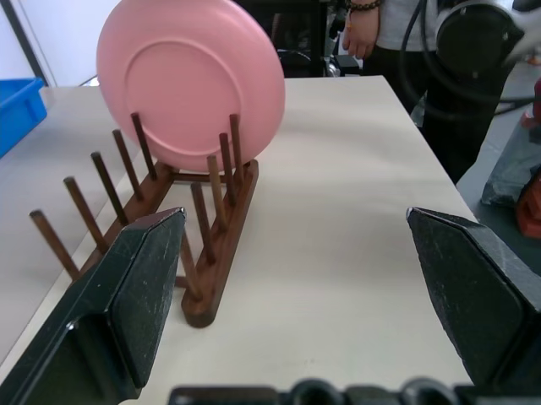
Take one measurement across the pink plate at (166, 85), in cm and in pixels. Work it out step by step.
Actual span ~ 18.1 cm
Endpoints: (101, 85), (284, 85)
Apparent span = 284 - 101 = 183 px
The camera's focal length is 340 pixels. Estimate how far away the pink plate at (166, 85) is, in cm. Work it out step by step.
Distance = focal length * actual span / apparent span = 340 * 18.1 / 183 = 33.6 cm
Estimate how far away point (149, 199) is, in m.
0.348
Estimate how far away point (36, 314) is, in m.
0.269
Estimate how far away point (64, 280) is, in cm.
29.4
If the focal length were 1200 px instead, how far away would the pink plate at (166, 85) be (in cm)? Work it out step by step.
Distance = focal length * actual span / apparent span = 1200 * 18.1 / 183 = 118.7 cm
